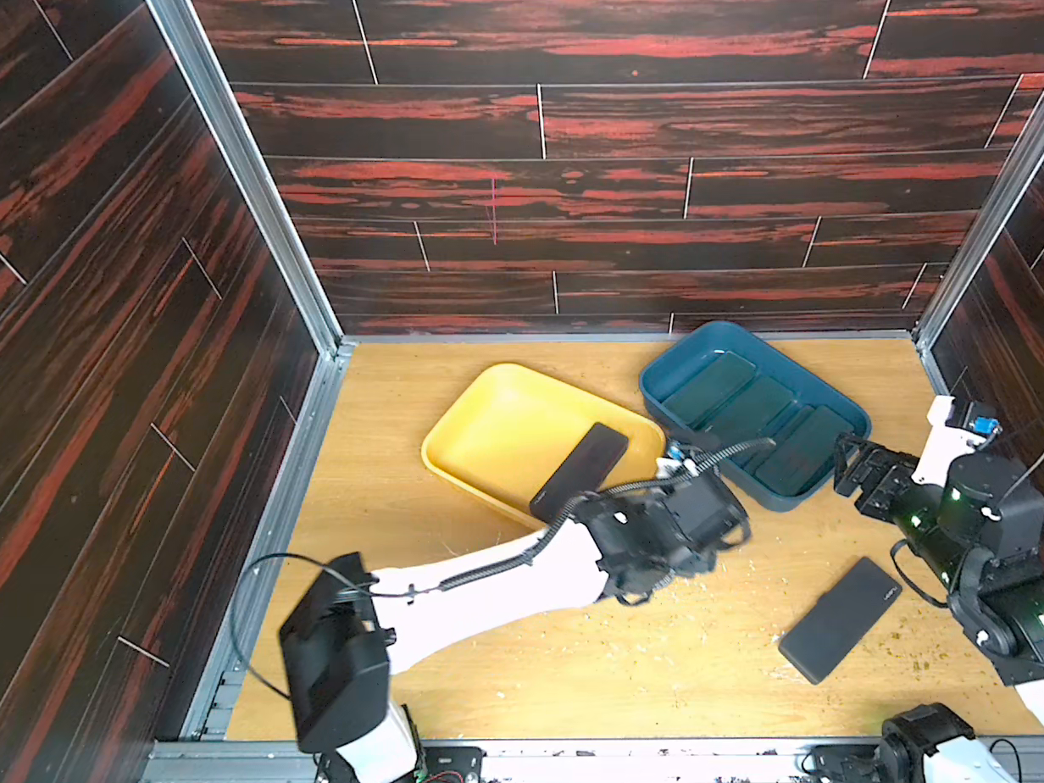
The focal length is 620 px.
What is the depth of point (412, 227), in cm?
105.1
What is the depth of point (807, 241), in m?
1.079
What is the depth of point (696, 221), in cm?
102.9
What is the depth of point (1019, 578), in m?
0.513
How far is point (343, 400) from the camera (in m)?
1.136
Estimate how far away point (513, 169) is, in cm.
96.6
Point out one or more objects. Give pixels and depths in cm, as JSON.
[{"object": "green pencil case", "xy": [819, 428], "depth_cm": 102.1}]
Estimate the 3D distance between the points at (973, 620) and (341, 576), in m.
0.482
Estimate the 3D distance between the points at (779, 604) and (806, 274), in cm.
58.5
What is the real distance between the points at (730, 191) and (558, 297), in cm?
37.1
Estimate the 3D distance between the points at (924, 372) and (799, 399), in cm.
28.3
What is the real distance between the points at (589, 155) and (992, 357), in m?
0.753
